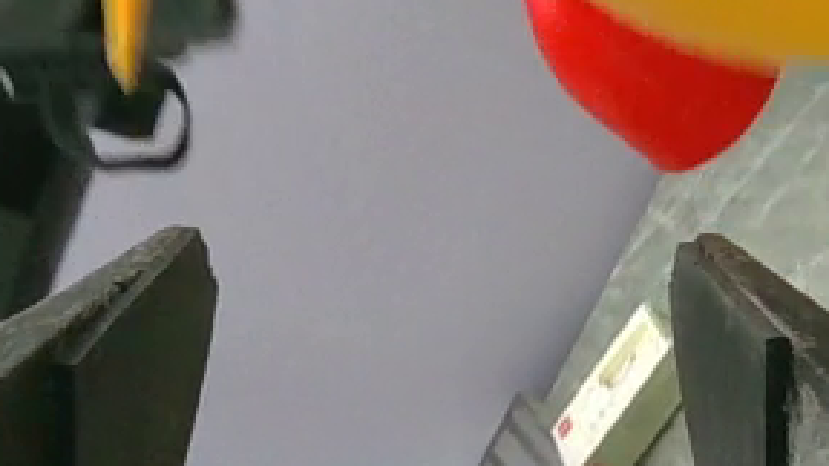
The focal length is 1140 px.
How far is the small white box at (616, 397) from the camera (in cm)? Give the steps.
Real span ≈ 5.6 cm
Edge pixels: (589, 378), (661, 431)
Span in the image = sqrt((661 - 589)^2 + (431 - 378)^2) = 89 px
Distance = focal length * real span / span in the image = 1140 * 5.6 / 89 = 71.7 cm
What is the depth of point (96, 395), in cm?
10.5
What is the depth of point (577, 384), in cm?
82.1
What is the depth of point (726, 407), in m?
0.12
